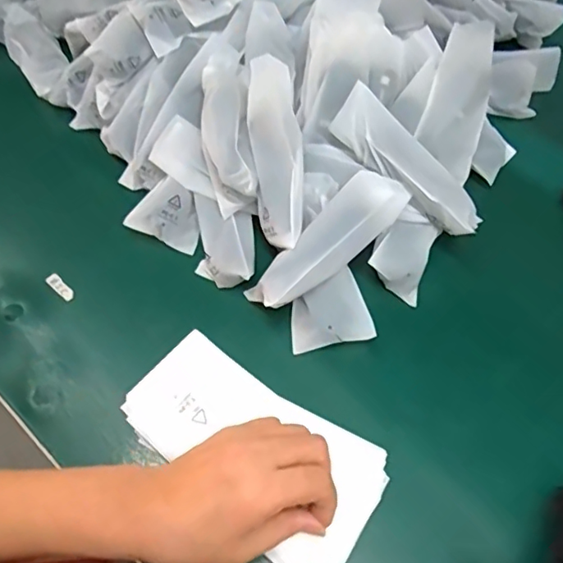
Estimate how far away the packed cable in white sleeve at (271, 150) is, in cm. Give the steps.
Edges: (265, 54), (290, 248)
Physical span ≈ 15.7 cm
Apparent span = √((290 − 265)² + (248 − 54)²) = 196 px
Focal length ≈ 540 px
Distance = focal length × physical span / apparent span = 540 × 15.7 / 196 = 43.3 cm
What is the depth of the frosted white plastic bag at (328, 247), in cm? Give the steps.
Edges: (391, 179), (268, 307)
Physical span ≈ 14.2 cm
Apparent span = √((391 − 268)² + (307 − 179)²) = 178 px
Distance = focal length × physical span / apparent span = 540 × 14.2 / 178 = 43.1 cm
